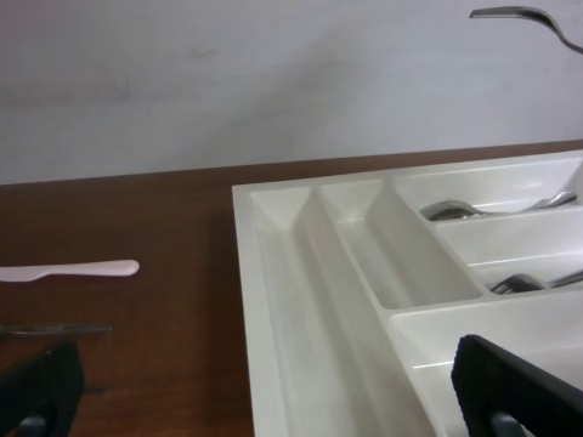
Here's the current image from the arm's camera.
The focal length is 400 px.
Where would the fork at (521,283) land, top or bottom, once the image is given a quarter-turn counterclockwise?
=> Top
Which side edge, right or left, could the fork at (521,283) reach only after the longer sideways trip?
=> Left
